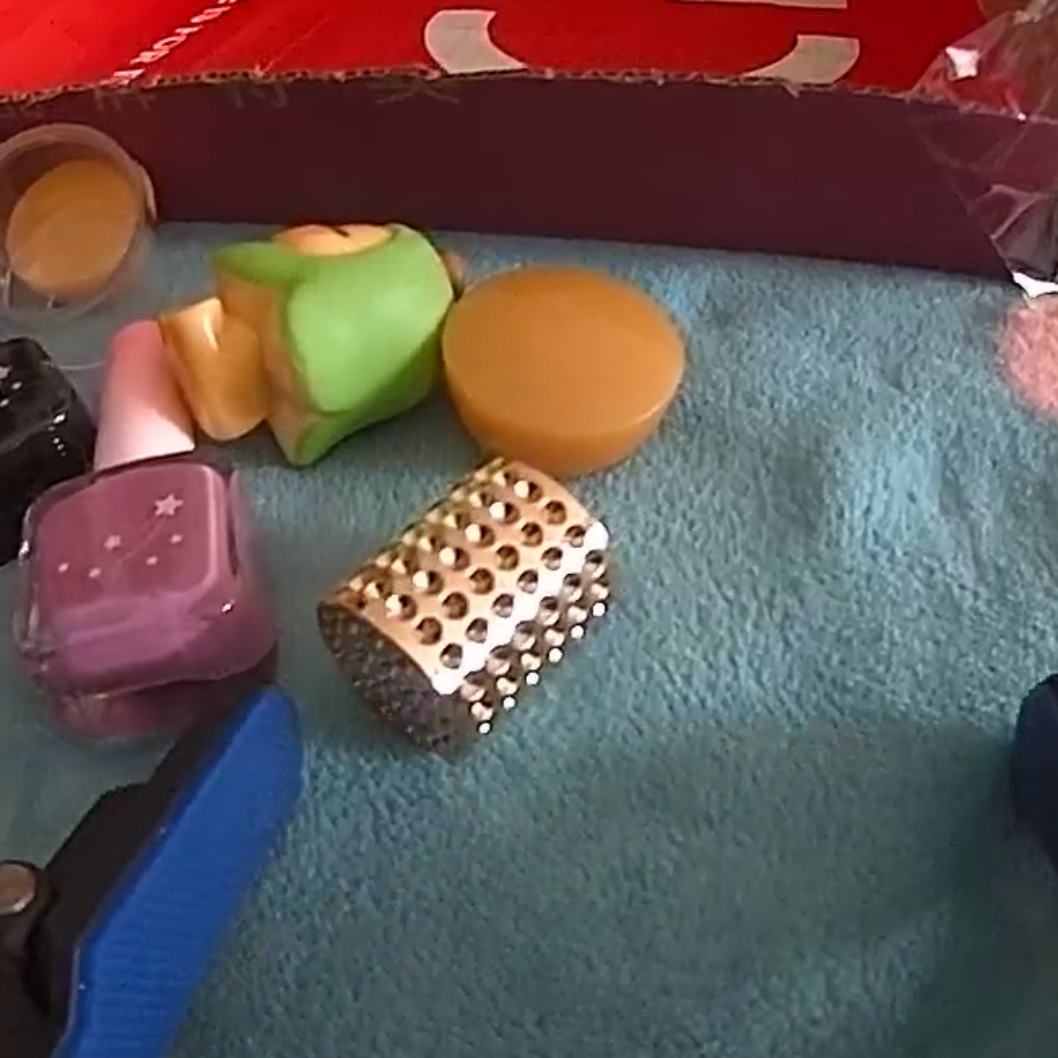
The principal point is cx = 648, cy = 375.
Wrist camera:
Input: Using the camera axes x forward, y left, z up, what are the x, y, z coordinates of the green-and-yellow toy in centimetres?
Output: (13.8, 4.7, 1.0)
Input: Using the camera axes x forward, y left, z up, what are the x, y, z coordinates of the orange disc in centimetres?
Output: (14.8, 1.3, 0.7)
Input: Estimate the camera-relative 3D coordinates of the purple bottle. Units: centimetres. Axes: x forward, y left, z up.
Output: (11.1, 6.4, -2.2)
